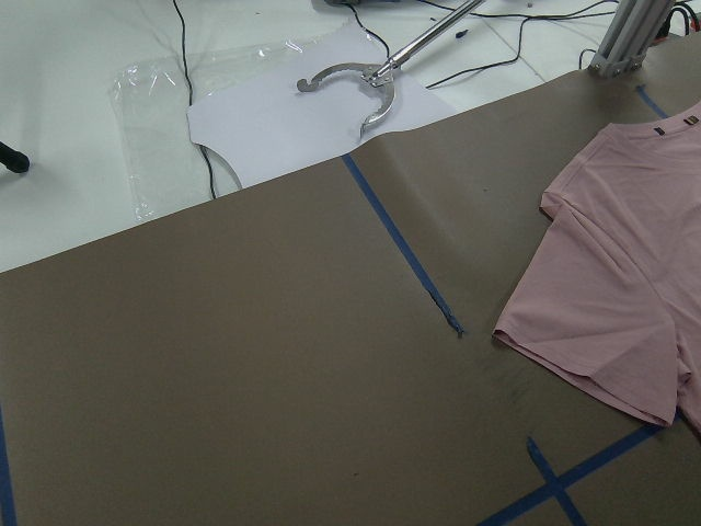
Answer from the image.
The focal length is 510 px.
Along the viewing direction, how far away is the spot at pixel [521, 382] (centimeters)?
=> 46.1cm
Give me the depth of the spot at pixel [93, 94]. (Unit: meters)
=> 0.781m
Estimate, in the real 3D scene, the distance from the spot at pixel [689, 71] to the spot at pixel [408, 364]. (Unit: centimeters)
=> 58.2cm
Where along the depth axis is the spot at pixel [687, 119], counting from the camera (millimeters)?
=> 637mm
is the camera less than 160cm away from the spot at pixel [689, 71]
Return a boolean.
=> True
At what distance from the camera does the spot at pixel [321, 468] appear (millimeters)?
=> 419mm
